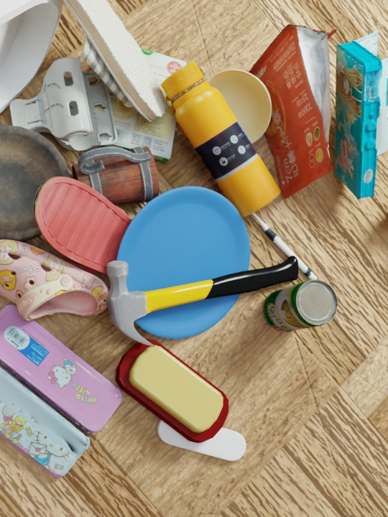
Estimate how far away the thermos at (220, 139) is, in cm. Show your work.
Edge pixels: (178, 70), (265, 206)
Physical size across the line of sight ≈ 24.1 cm
Apparent size = √((265 − 178)² + (206 − 70)²) = 161 px
Focal length ≈ 660 px
Distance = focal length × physical size ÷ apparent size = 660 × 24.1 ÷ 161 = 98.8 cm
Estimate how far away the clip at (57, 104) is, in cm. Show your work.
Edge pixels: (9, 105), (110, 106)
Physical size across the line of sight ≈ 14.4 cm
Apparent size = √((110 − 9)² + (106 − 105)²) = 101 px
Distance = focal length × physical size ÷ apparent size = 660 × 14.4 ÷ 101 = 94.1 cm
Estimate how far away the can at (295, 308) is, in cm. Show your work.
Edge pixels: (264, 316), (336, 297)
Physical size across the line of sight ≈ 11.0 cm
Apparent size = √((336 − 264)² + (316 − 297)²) = 74 px
Distance = focal length × physical size ÷ apparent size = 660 × 11.0 ÷ 74 = 98.1 cm
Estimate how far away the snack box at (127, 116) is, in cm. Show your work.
Edge pixels: (145, 49), (130, 148)
Physical size across the line of sight ≈ 15.5 cm
Apparent size = √((145 − 130)² + (148 − 49)²) = 100 px
Distance = focal length × physical size ÷ apparent size = 660 × 15.5 ÷ 100 = 102.3 cm
